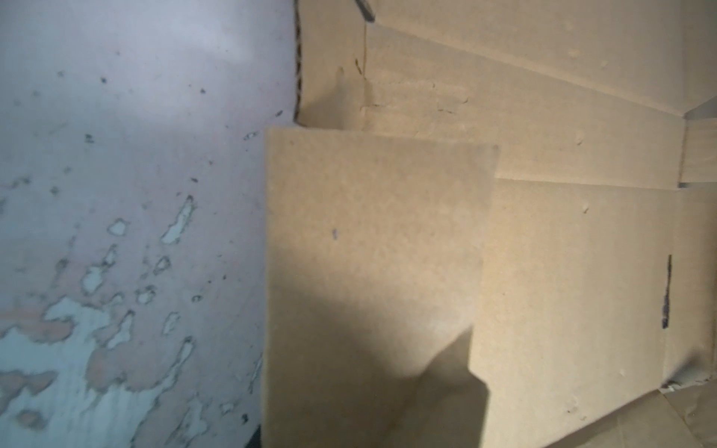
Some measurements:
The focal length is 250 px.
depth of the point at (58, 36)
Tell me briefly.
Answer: Depth: 2.8 inches.
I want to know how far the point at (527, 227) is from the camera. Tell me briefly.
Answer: Somewhere near 5.2 inches.
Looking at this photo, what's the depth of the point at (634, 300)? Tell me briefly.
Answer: It's about 7.0 inches away.
